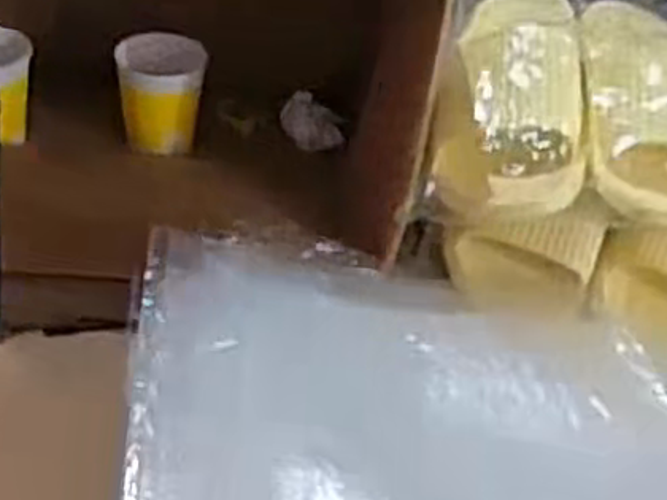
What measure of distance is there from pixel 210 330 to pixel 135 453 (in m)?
0.10

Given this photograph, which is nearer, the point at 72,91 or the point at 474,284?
the point at 474,284

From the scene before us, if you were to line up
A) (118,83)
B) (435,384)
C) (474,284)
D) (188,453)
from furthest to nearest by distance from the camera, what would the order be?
(118,83), (474,284), (435,384), (188,453)

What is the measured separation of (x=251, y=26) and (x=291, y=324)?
0.32 metres

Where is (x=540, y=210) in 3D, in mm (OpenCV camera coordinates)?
(128, -25, 681)

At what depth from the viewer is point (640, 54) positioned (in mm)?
715

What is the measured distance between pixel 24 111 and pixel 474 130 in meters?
0.35

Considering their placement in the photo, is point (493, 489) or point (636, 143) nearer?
point (493, 489)

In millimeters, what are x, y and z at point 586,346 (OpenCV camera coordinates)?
(154, 58, 680)

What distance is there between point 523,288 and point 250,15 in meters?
0.32

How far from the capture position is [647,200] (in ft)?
2.21

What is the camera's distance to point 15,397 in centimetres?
65.2

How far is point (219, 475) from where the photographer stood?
0.57 meters

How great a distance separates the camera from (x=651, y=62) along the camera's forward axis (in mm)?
708

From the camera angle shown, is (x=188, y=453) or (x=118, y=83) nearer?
(x=188, y=453)

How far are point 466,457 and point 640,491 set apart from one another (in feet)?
0.31

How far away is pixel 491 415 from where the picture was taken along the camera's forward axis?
64.0 centimetres

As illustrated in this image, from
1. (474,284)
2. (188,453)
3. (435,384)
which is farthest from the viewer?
(474,284)

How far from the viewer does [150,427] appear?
1.910 feet

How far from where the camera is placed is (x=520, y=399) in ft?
2.14

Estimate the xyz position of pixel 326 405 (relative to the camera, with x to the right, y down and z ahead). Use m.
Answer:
(-0.004, 0.087, 0.622)

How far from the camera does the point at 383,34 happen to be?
86.0 centimetres

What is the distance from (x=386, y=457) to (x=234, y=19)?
41.0cm
